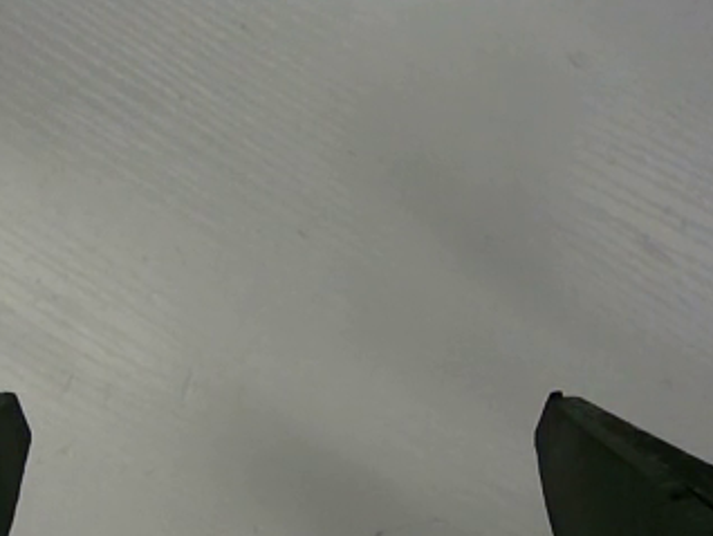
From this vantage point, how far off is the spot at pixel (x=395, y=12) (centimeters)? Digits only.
22.6
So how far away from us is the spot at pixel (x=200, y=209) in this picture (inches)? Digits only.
9.5
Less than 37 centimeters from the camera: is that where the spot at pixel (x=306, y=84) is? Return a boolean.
true
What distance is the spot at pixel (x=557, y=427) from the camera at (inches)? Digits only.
5.5
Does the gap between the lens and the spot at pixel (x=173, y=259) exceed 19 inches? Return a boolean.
false
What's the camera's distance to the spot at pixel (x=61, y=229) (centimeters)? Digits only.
24.6
